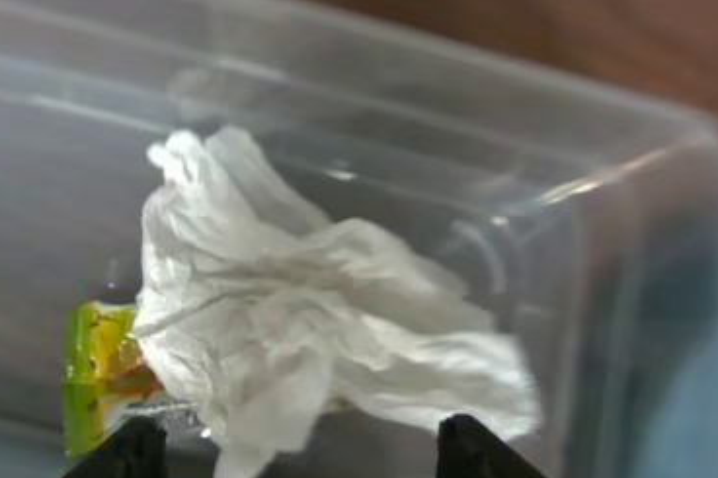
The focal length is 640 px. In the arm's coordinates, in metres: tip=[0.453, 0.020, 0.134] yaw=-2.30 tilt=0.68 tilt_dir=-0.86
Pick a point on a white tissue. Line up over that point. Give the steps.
White tissue: pixel (301, 318)
Going straight down, the gripper lands at: (258, 409)
Gap right in the picture ≈ 0.013 m
Gap up in the picture ≈ 0.026 m
Picture right, in the arm's axes = (cos(yaw), sin(yaw)) = (cos(-2.30), sin(-2.30)) = (-0.666, -0.746)
Picture up, in the arm's axes = (-sin(yaw), cos(yaw)) = (0.746, -0.666)
Move = gap right × picture right + gap up × picture up = 0.013 × (-0.666, -0.746) + 0.026 × (0.746, -0.666) = (0.011, -0.027) m
New position = tip + move = (0.453, 0.020) + (0.011, -0.027) = (0.464, -0.007) m
Distance to move = √(0.011² + (-0.027)²) = 0.029 m
Lined up to begin with (within 0.02 m)? 0.029 ≥ 0.02, so no
